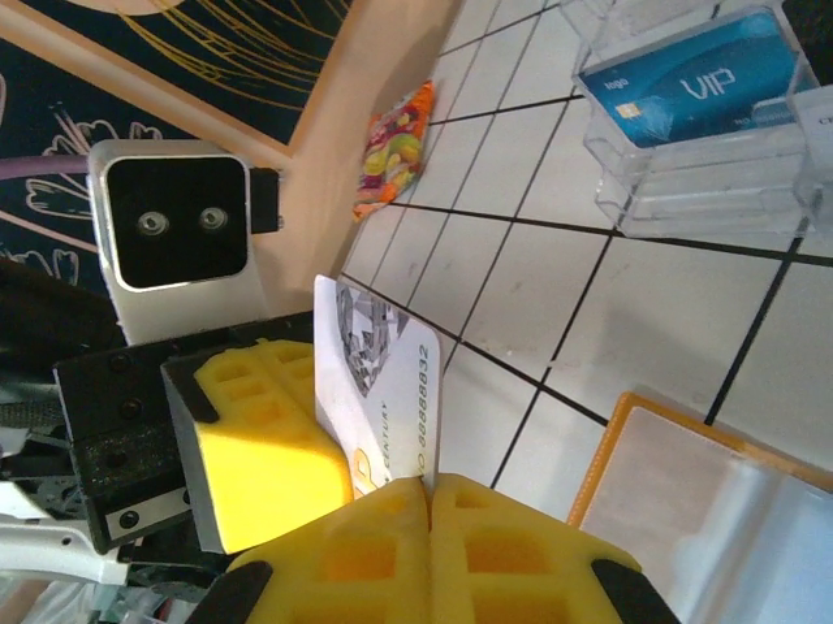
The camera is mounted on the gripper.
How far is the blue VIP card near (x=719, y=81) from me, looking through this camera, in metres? Around 0.207 metres
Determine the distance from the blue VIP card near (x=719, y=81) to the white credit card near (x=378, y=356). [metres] Around 0.199 metres
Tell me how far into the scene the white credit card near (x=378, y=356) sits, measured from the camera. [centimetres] Around 9.8 centimetres
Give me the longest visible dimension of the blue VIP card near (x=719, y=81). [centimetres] Around 8.4 centimetres
